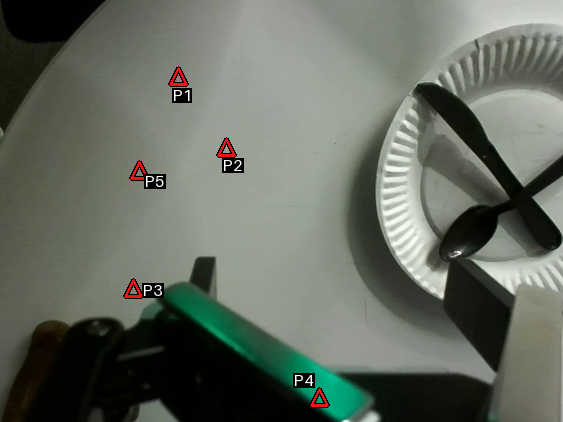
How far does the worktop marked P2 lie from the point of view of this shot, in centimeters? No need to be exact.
34cm

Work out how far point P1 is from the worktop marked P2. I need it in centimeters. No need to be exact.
7cm

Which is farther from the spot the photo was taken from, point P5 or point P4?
Point P5

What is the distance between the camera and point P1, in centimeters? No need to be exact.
33cm

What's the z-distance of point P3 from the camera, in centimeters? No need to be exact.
37cm

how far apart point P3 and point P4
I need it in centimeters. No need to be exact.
32cm

